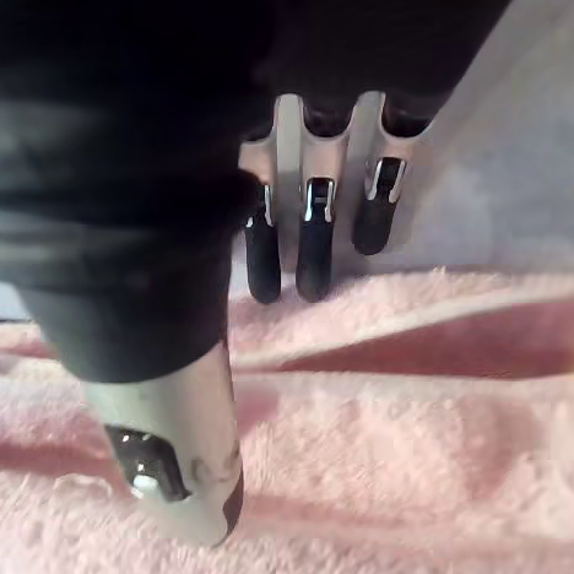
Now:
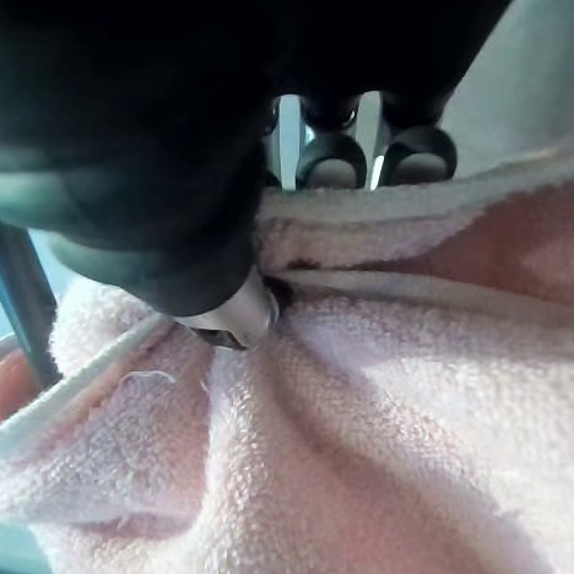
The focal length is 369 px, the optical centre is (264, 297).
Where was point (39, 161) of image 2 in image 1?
on the gripper
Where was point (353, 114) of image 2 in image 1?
on the gripper
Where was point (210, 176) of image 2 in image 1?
on the gripper
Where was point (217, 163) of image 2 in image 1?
on the gripper
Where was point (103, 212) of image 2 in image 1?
on the gripper
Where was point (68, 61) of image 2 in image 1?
on the gripper
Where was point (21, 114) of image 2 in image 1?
on the gripper
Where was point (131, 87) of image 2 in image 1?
on the gripper
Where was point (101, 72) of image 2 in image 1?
on the gripper
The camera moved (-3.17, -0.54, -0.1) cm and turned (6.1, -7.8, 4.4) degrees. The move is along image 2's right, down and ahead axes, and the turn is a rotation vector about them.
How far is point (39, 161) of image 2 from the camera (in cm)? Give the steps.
In image 1: it moves with the camera, so can't triangulate
Depth by eye: about 4.8 cm
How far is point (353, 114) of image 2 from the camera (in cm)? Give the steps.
In image 1: it moves with the camera, so can't triangulate
Depth by eye: about 11.8 cm
